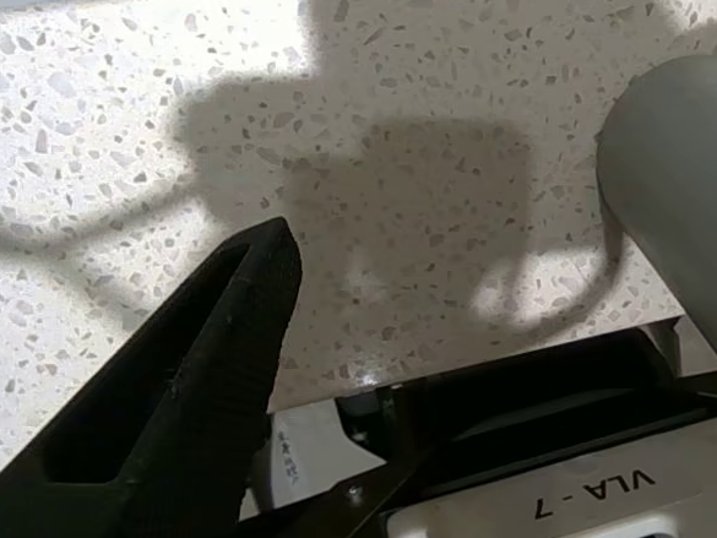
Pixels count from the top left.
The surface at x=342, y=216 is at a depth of 0.243 m.
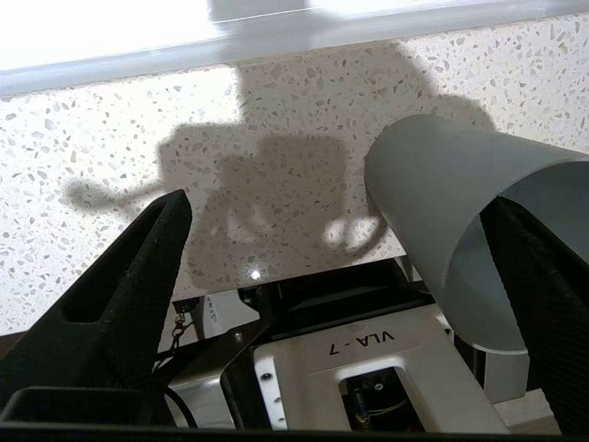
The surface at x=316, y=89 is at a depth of 0.209 m.
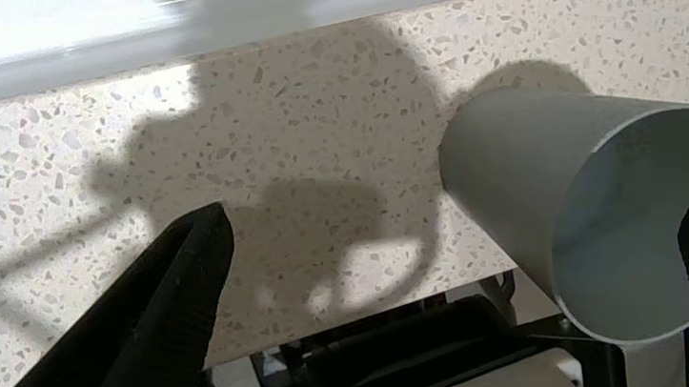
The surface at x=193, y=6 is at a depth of 0.367 m.
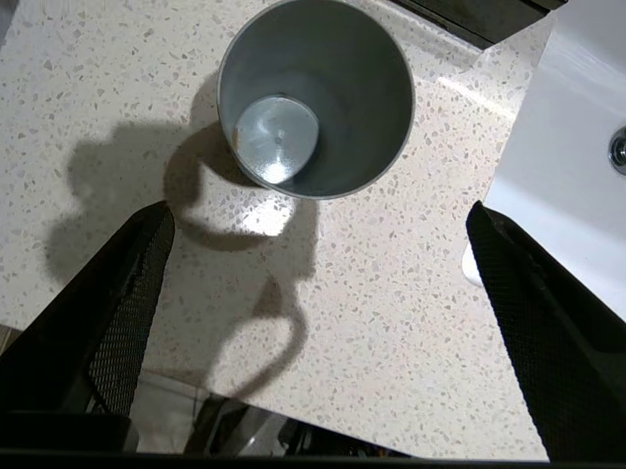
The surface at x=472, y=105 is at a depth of 0.297 m.
